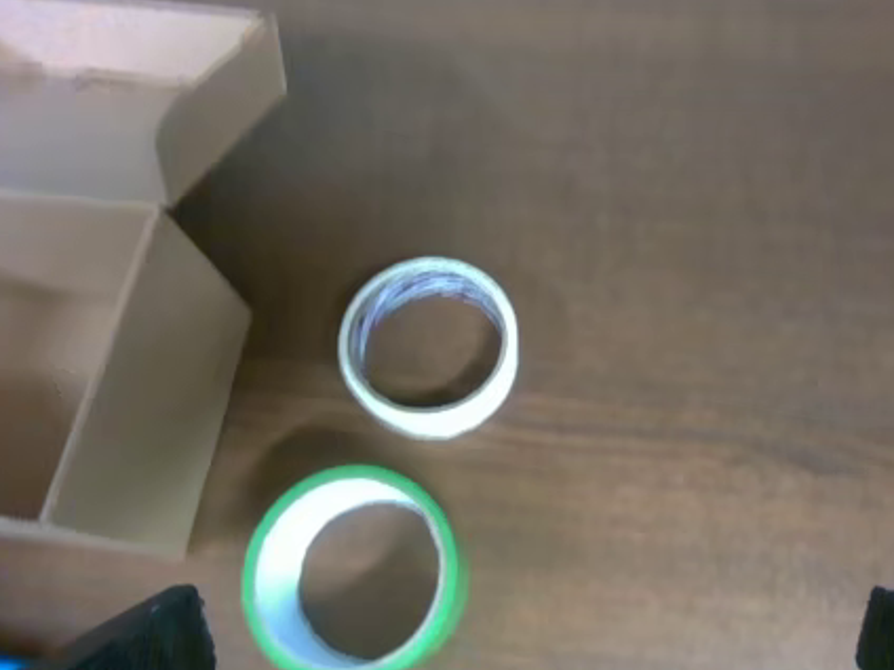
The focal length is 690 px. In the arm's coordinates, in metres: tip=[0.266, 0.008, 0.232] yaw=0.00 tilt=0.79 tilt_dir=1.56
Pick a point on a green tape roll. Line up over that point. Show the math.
Green tape roll: pixel (340, 489)
Where the gripper would land: (537, 626)
Error right in the image: about -0.089 m
Error up in the image: about 0.057 m
Image right, in the arm's axes = (cos(yaw), sin(yaw)) = (cos(0.00), sin(0.00)) = (1.000, 0.000)
Image up, in the arm's axes = (-sin(yaw), cos(yaw)) = (0.000, 1.000)
Move = error right * image right + error up * image up = -0.089 * (1.000, 0.000) + 0.057 * (0.000, 1.000) = (-0.089, 0.057) m
New position = tip + move = (0.266, 0.008) + (-0.089, 0.057) = (0.177, 0.065) m
Length of the move = sqrt((-0.089)^2 + 0.057^2) = 0.106 m
Lined up to begin with (within 0.02 m)? 0.106 >= 0.02, so no
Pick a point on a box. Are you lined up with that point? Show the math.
Box: pixel (64, 106)
Where the gripper would land: (537, 626)
Error right in the image: about -0.247 m
Error up in the image: about 0.251 m
Image right, in the arm's axes = (cos(yaw), sin(yaw)) = (cos(0.00), sin(0.00)) = (1.000, 0.000)
Image up, in the arm's axes = (-sin(yaw), cos(yaw)) = (0.000, 1.000)
Move = error right * image right + error up * image up = -0.247 * (1.000, 0.000) + 0.251 * (0.000, 1.000) = (-0.247, 0.251) m
New position = tip + move = (0.266, 0.008) + (-0.247, 0.251) = (0.019, 0.259) m
Length of the move = sqrt((-0.247)^2 + 0.251^2) = 0.352 m
Lined up (within 0.02 m)? 0.352 >= 0.02, so no
